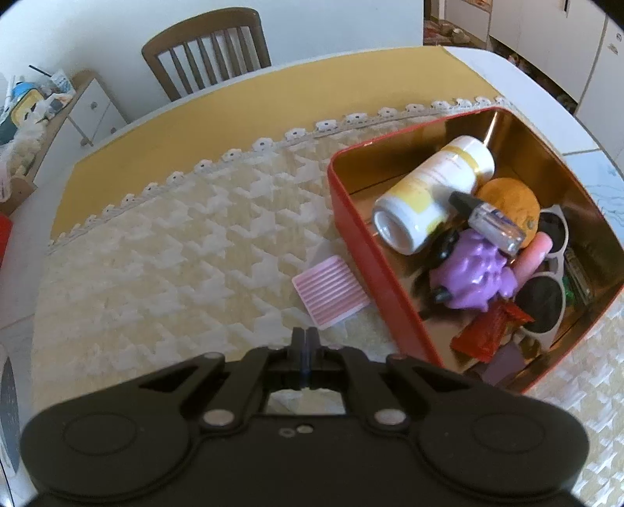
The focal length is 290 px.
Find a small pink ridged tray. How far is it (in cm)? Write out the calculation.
Position in the image: (330, 291)
Edges: (304, 305), (355, 278)
Size in the image = √((355 - 304)² + (305 - 278)²) = 58 px
Physical size ≈ 4.2 cm
Distance from the camera = focal length · physical size / size in the image = 290 · 4.2 / 58 = 21.0 cm
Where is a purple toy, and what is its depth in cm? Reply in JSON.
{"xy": [475, 273], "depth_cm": 14.3}
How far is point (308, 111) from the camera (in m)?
0.298
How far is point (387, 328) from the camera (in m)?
0.190
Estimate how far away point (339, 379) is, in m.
0.091
